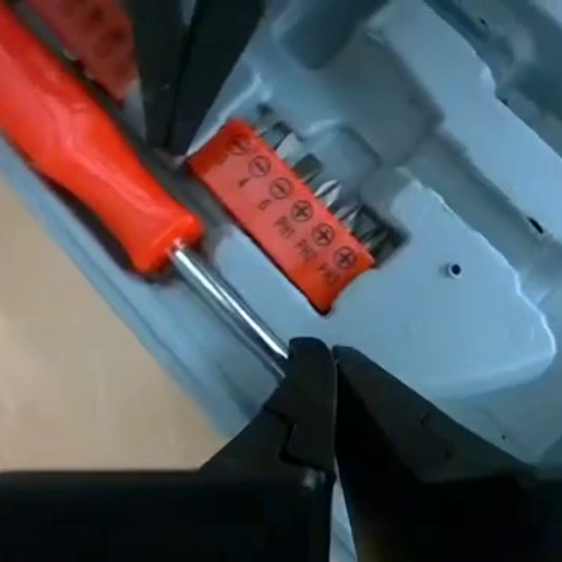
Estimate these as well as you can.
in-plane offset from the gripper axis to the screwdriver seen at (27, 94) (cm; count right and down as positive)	[-7.5, -5.5]
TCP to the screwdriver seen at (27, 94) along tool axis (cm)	3.6
